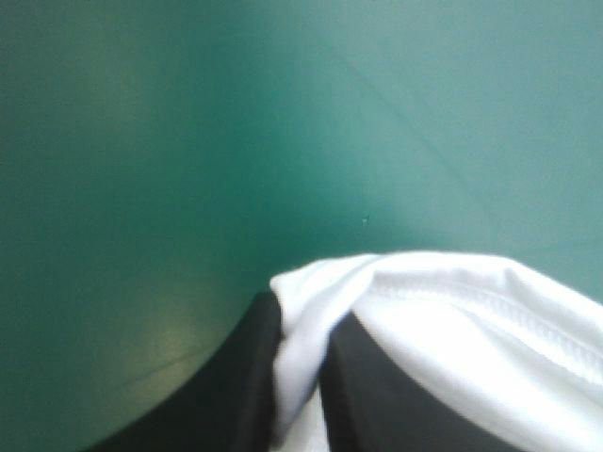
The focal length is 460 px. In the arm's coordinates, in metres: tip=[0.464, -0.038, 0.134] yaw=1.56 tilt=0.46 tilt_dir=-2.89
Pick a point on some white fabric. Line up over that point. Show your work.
White fabric: pixel (503, 343)
Where the gripper would land: (303, 325)
Offset right in the picture ≈ 0.059 m
Offset up in the picture ≈ -0.013 m
Picture right, in the arm's axes = (cos(yaw), sin(yaw)) = (cos(1.56), sin(1.56)) = (0.011, 1.000)
Picture up, in the arm's axes = (-sin(yaw), cos(yaw)) = (-1.000, 0.011)
Move = offset right · picture right + offset up · picture up = 0.059 · (0.011, 1.000) + (-0.013) · (-1.000, 0.011) = (0.014, 0.059) m
Target = tip + move = (0.464, -0.038) + (0.014, 0.059) = (0.478, 0.021) m
Distance to move = √(0.014² + 0.059²) = 0.061 m
Lined up to begin with (within 0.02 m)? 0.061 ≥ 0.02, so no
